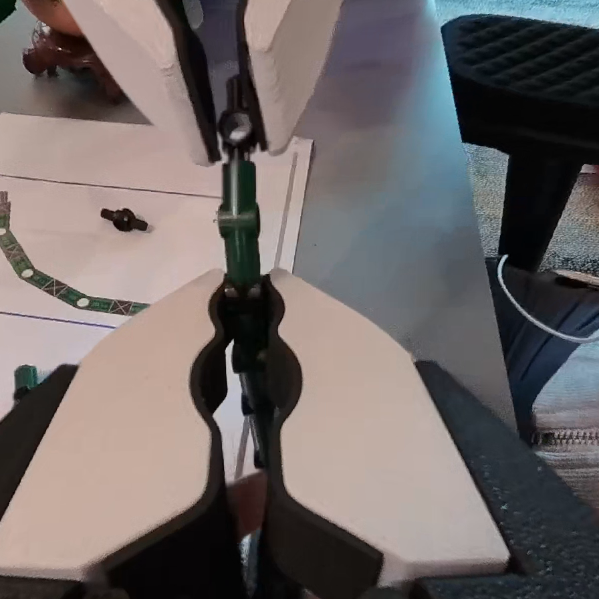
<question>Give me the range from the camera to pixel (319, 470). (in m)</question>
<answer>around 0.08 meters</answer>
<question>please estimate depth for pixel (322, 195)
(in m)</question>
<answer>around 0.26 meters</answer>
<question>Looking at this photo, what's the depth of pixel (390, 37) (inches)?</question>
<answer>around 14 inches</answer>
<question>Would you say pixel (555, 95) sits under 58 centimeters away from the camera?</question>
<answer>yes</answer>
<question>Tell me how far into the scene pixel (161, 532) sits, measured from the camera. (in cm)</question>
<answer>around 7 centimeters</answer>
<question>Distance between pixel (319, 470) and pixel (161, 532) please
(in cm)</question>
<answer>around 2 centimeters</answer>
